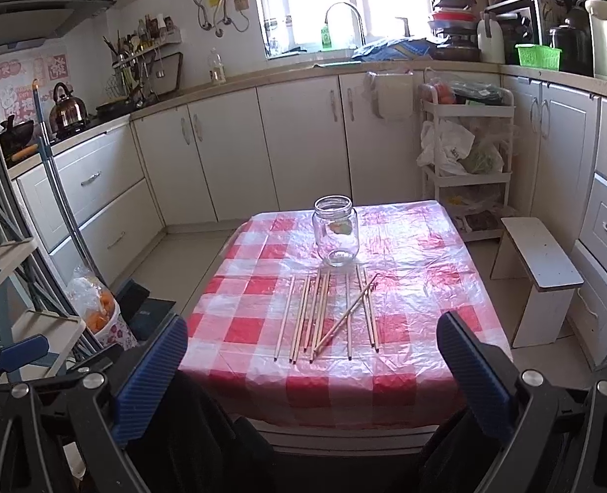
- Report the point-to-point distance between the table at (260, 375) and the spot at pixel (223, 93).
- 1.27 m
- camera distance: the table at (260, 375) less than the spot at pixel (175, 85)? Answer yes or no.
- yes
- What's the camera's distance to the spot at pixel (260, 22)?
- 1.47 m
- Say which is nearer to the lens: the spot at pixel (313, 364) or the spot at pixel (126, 221).
- the spot at pixel (313, 364)
- Determine the distance from the spot at pixel (296, 139) to the spot at pixel (238, 144).
- 0.29 m
- Determine whether the spot at pixel (223, 93) is located at a distance greater than 0.6 m from the camera. Answer yes or no.
- yes
- Find the depth of the spot at pixel (296, 139).
- 1.33 m
